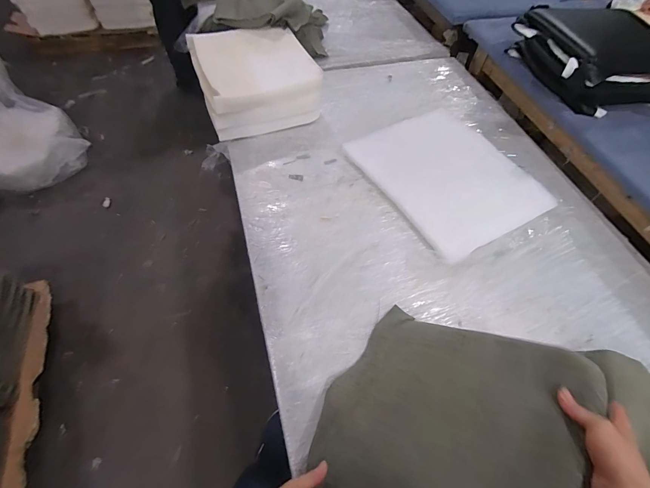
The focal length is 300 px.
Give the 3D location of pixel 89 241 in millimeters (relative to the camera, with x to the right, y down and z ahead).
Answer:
(-1226, -11, 1573)

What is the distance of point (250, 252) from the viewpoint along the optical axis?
0.918m

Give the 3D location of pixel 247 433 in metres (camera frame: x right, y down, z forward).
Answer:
(-0.355, 0.866, 1.382)

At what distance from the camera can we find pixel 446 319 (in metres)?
0.823

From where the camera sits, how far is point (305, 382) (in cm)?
72.9

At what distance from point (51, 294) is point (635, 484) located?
188.2 centimetres

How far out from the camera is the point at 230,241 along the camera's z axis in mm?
1655

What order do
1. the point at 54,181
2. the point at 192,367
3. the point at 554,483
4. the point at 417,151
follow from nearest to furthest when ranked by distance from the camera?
the point at 554,483 → the point at 417,151 → the point at 192,367 → the point at 54,181

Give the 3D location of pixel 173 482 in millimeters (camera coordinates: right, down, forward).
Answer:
(-560, 883, 1118)

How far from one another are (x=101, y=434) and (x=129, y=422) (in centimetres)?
9.3

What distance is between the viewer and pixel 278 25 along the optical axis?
48.48 inches

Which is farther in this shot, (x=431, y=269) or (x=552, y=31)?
(x=552, y=31)

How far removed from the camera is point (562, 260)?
0.932 m

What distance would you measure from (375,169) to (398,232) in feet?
0.944

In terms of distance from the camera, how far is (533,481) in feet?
1.276

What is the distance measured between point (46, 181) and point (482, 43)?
246.1 centimetres

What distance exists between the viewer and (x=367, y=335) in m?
0.791

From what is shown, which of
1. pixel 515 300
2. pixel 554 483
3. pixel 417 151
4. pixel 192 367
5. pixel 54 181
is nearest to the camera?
pixel 554 483

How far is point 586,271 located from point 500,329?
36.9 centimetres

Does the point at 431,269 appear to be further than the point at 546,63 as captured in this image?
No

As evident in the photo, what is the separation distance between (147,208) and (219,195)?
0.409 m

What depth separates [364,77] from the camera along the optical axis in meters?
1.394

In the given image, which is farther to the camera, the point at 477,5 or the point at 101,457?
the point at 477,5
